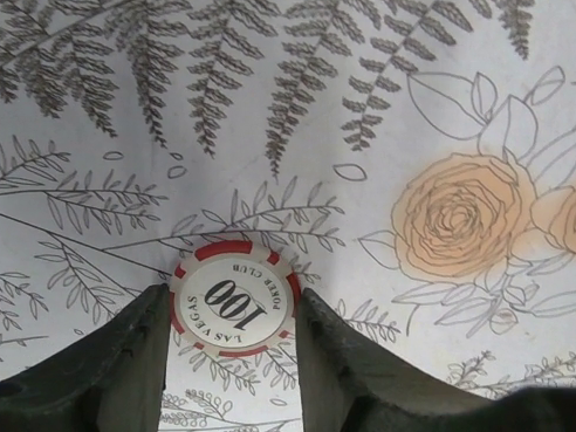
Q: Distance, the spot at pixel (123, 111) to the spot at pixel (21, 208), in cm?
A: I get 4 cm.
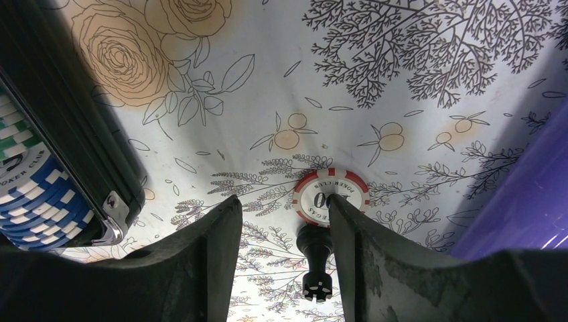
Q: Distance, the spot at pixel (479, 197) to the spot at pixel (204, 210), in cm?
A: I get 15 cm.
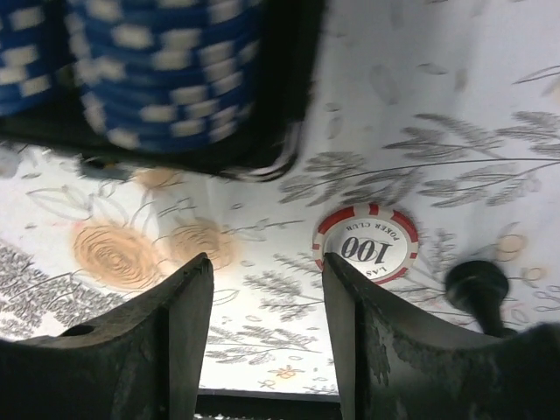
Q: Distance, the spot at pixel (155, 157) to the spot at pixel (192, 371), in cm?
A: I get 6 cm.
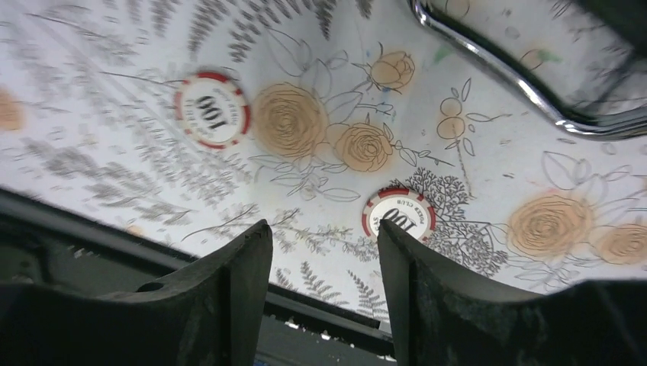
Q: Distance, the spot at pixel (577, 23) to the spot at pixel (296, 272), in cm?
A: I get 19 cm.
